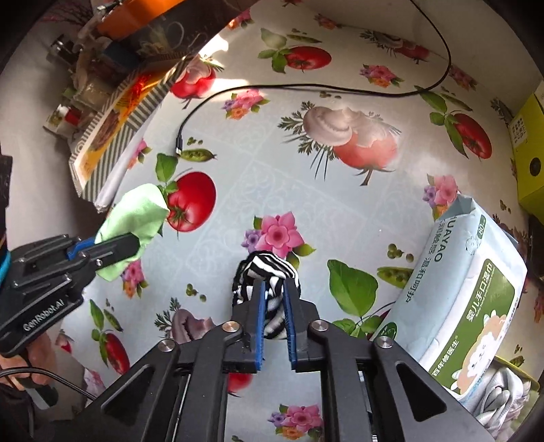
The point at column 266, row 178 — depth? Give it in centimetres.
19.2 centimetres
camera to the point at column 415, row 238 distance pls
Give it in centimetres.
14.8 centimetres
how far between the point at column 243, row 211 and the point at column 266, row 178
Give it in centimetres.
3.8 centimetres
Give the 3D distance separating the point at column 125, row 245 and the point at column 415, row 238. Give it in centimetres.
23.2 centimetres
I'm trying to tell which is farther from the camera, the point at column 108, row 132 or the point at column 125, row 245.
the point at column 108, row 132
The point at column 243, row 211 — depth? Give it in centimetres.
19.1 centimetres
